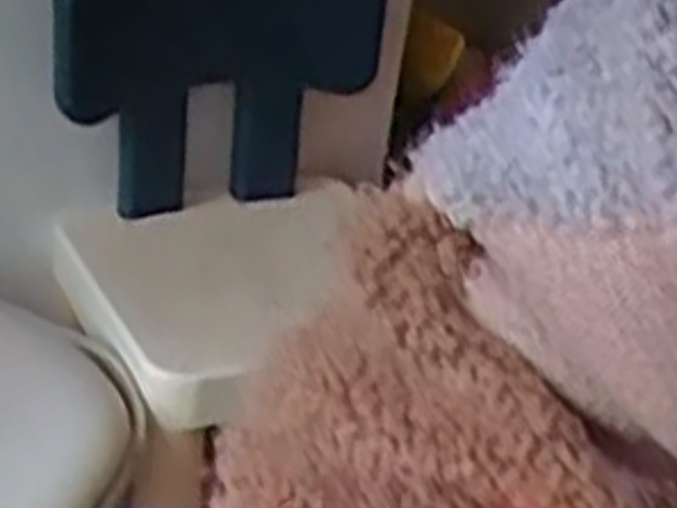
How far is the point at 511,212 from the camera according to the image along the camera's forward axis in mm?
295

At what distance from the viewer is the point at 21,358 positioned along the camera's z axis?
2.859ft

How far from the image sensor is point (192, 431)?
0.90 metres

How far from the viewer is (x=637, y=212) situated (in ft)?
0.91

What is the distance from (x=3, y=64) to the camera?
1.02 m

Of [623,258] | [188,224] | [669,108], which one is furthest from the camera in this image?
[188,224]

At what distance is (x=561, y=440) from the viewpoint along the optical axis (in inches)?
11.75

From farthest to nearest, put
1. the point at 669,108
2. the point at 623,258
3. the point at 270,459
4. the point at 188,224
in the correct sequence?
the point at 188,224, the point at 270,459, the point at 623,258, the point at 669,108

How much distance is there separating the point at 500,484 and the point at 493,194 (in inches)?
2.39

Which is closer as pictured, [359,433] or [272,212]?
[359,433]

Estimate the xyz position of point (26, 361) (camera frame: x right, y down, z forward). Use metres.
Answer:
(-0.193, 0.066, 0.869)

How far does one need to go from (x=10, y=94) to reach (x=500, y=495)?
82.3cm

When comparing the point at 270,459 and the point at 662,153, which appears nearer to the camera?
the point at 662,153

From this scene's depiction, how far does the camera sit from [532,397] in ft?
0.99

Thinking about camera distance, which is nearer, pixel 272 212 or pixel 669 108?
pixel 669 108

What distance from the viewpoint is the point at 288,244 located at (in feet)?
3.56

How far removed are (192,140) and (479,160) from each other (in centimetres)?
76.6

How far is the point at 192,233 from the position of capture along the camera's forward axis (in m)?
1.07

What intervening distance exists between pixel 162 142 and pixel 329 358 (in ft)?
2.41

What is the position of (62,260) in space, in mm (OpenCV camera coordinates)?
(-201, 5, 1027)

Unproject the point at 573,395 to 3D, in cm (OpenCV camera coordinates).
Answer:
(5.1, 3.1, 31.1)

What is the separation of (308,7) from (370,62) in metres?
0.08

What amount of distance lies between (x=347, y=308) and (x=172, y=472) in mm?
597
